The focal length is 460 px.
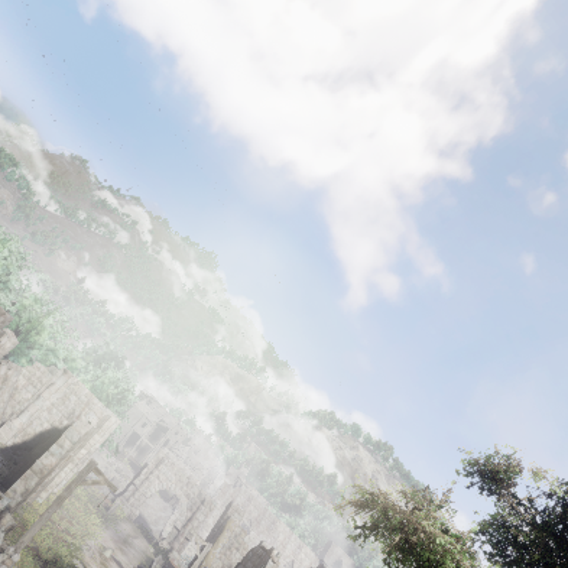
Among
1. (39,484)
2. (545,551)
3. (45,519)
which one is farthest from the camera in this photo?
(39,484)

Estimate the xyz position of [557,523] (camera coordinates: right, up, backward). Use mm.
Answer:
(6524, -5559, -12652)

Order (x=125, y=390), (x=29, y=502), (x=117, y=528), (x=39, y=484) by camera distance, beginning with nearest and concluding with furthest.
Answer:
1. (x=39, y=484)
2. (x=29, y=502)
3. (x=117, y=528)
4. (x=125, y=390)

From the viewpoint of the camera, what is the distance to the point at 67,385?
35432mm

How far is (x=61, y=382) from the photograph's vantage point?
35.1 m

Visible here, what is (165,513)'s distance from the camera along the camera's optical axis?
2367 inches

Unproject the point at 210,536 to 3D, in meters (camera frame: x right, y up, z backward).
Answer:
(-6.05, -19.27, -39.94)

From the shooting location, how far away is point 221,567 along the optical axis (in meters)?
39.7

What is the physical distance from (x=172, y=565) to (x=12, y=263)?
1257 inches

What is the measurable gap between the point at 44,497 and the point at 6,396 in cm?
658

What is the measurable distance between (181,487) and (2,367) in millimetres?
25107

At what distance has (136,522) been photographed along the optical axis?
171 ft

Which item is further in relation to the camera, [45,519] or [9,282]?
[9,282]

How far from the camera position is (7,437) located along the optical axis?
33145mm

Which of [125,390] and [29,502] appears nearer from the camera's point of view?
[29,502]

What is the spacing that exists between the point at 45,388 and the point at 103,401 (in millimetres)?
7750

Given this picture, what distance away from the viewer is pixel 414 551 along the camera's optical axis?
11.0 m

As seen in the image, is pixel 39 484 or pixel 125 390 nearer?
pixel 39 484

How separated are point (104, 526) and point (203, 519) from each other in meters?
13.8

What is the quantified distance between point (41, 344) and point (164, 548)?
2145 cm

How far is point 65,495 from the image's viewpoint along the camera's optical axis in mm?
18240

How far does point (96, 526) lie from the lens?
1334 inches

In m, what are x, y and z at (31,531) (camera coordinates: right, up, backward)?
(-9.14, -8.55, -17.70)
